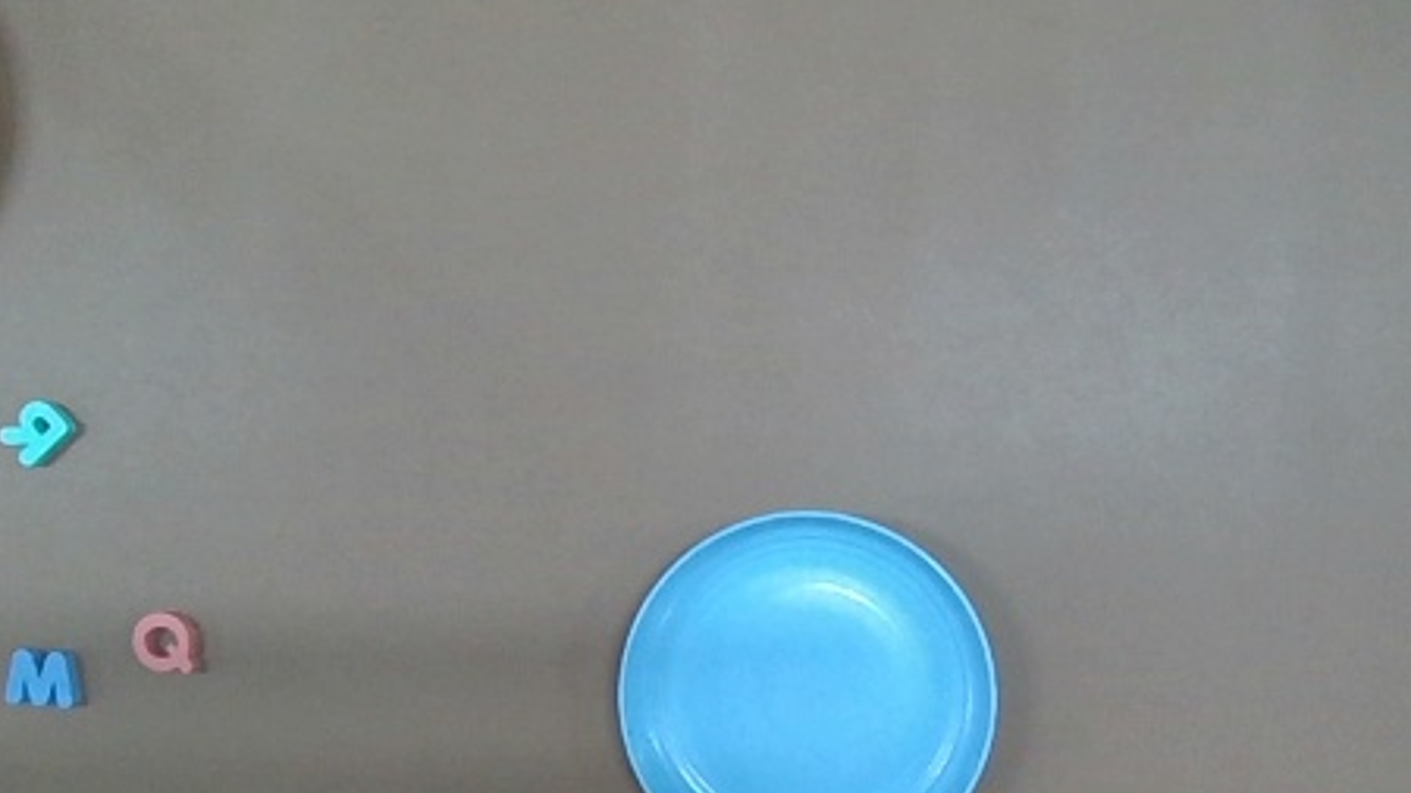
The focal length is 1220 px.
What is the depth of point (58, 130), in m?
0.651
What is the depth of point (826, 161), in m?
0.634
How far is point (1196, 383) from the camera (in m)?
0.634
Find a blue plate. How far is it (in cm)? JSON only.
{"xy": [810, 666], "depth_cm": 65.1}
